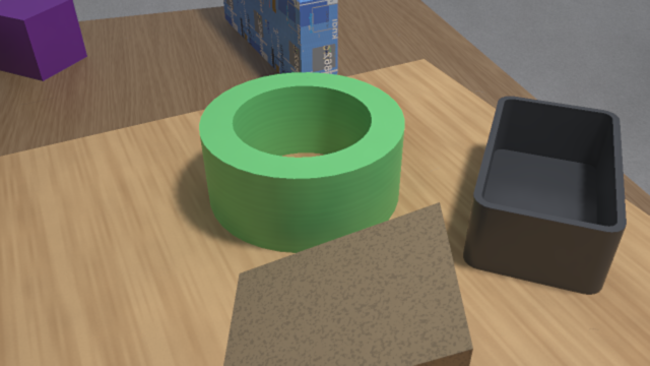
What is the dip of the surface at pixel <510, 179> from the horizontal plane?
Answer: 0 deg
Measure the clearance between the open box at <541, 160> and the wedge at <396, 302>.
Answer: 21 millimeters
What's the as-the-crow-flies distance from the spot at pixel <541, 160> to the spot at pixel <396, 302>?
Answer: 181 millimeters
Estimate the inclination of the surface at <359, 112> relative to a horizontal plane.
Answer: 90 deg
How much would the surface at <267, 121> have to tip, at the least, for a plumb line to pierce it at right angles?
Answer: 90 deg
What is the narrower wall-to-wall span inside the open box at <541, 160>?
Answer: 60 millimeters
